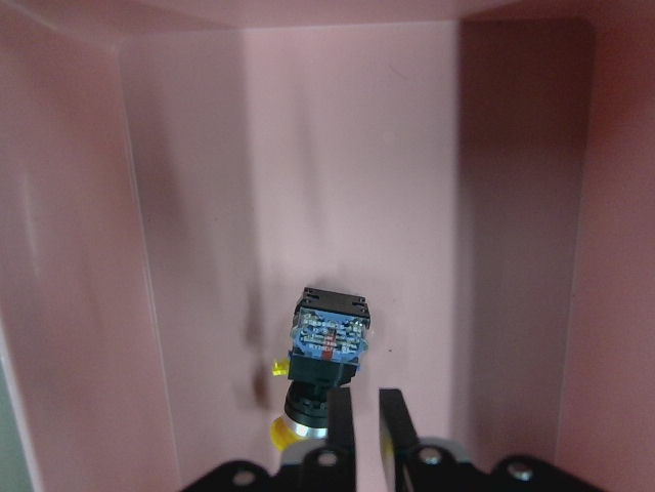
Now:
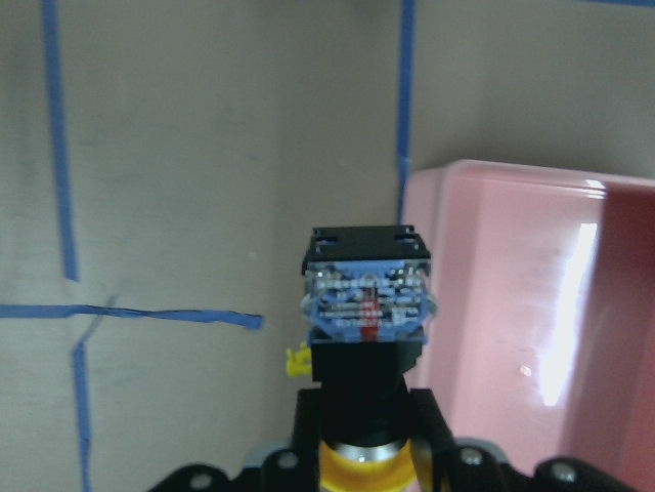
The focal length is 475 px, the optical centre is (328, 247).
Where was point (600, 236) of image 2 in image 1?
[464, 105]
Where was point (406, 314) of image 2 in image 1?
moved
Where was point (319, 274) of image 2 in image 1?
moved
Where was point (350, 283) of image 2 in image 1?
moved
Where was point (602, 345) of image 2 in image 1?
[501, 287]
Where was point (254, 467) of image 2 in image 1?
on the gripper
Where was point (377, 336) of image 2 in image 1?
moved
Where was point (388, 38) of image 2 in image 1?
out of view
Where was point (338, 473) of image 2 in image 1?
moved
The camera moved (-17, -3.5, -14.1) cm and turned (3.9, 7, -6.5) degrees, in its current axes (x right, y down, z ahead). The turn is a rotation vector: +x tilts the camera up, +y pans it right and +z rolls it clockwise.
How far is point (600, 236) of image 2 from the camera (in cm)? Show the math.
In image 1: (464, 105)
Lens distortion: small
Without the rotation = (464, 105) rotated by (-3.9, -7, 6.5) degrees = (414, 155)
Disparity in x = 414 − 600 = -186 px
Pixels from centre = 414 − 328 = 86 px
Depth = (focal length × move right − pixels from centre × move ahead) ÷ disparity = (475 × (-17) − 86 × (-14.1)) ÷ (-186) = (-8075 − (-1212.6)) ÷ (-186) = -6862.4 ÷ (-186) = 36.9 cm
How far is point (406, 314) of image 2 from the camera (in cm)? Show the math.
In image 1: it moved, so can't triangulate
Depth by eye ≈ 12.0 cm
